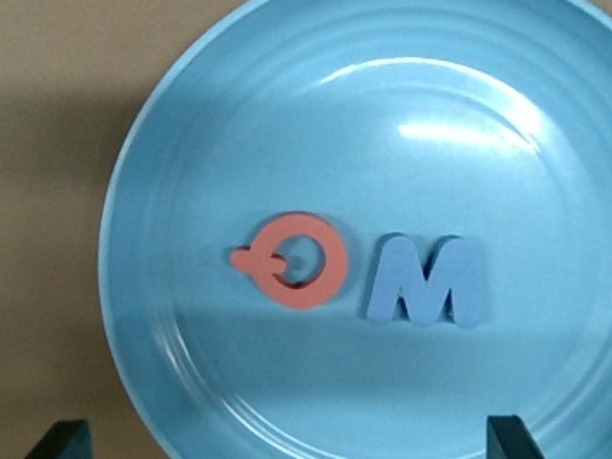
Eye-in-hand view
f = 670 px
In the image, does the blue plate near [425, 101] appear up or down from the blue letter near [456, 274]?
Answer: Up.
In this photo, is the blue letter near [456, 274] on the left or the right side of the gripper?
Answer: Right.
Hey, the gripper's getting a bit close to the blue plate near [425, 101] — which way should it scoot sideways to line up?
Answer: Right.
